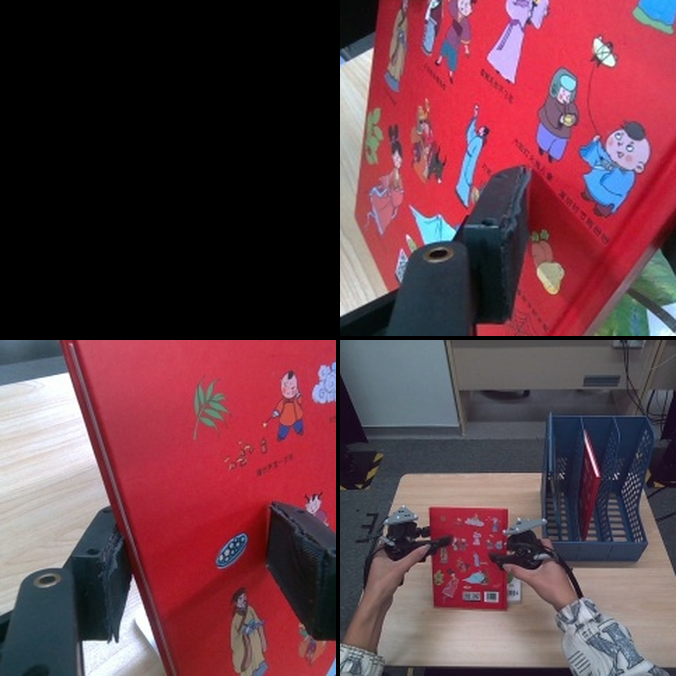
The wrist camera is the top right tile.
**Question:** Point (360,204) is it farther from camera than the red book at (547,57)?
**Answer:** Yes

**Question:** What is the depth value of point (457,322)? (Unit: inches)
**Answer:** 2.0 inches

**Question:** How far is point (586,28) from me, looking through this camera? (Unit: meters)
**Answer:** 0.075 meters

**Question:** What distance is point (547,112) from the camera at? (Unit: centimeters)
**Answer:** 8.7 centimeters

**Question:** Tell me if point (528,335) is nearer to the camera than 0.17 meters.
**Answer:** Yes

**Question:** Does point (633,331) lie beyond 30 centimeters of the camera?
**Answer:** No

